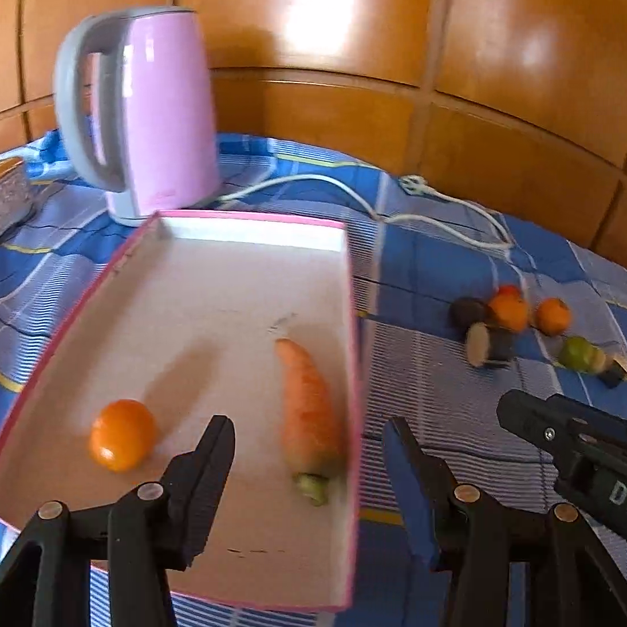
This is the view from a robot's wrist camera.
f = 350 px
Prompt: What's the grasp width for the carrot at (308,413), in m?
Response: approx. 0.028 metres

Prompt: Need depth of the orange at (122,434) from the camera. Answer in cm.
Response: approx. 15.1 centimetres

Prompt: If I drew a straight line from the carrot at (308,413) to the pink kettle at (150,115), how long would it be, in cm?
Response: approx. 30.4 centimetres

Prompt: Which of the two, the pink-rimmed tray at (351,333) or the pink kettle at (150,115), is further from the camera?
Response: the pink kettle

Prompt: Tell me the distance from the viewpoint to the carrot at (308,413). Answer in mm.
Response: approx. 168 millimetres

